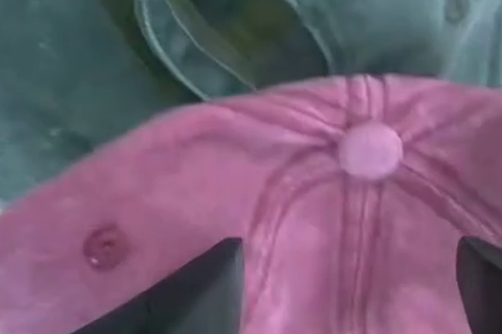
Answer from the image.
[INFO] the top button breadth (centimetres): 1.6
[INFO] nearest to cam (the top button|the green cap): top button
